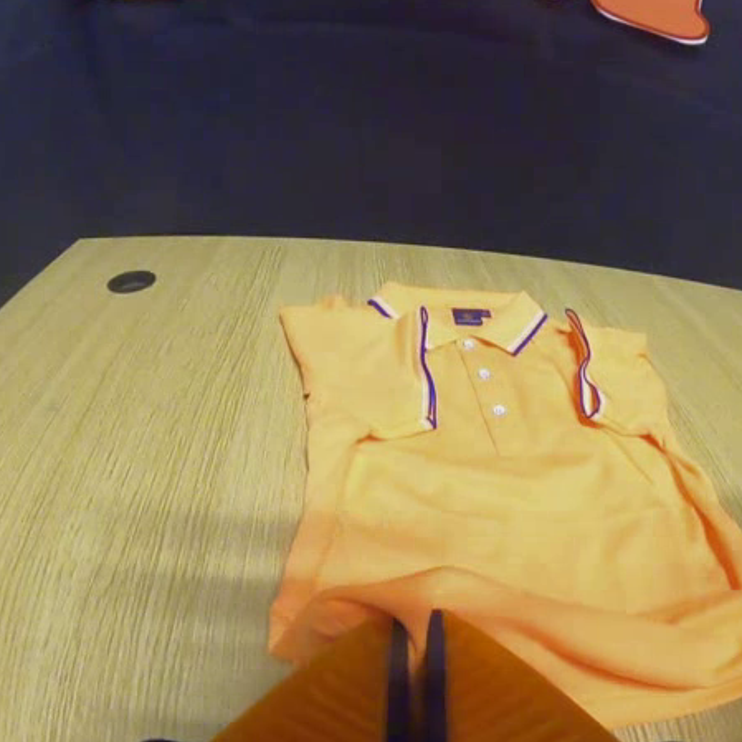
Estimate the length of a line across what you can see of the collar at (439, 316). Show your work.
Actual size ≈ 16.8 cm
Endpoints: (381, 313), (546, 324)
Size in the image = √((546 − 381)² + (324 − 313)²) = 165 px
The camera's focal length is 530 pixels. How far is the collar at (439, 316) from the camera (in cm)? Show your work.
Distance = focal length × actual size ÷ size in the image = 530 × 16.8 ÷ 165 = 54.0 cm
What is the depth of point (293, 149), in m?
0.56
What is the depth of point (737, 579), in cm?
28.3
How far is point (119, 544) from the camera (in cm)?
26.8
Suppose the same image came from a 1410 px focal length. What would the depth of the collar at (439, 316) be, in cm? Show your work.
Distance = focal length × actual size ÷ size in the image = 1410 × 16.8 ÷ 165 = 143.6 cm
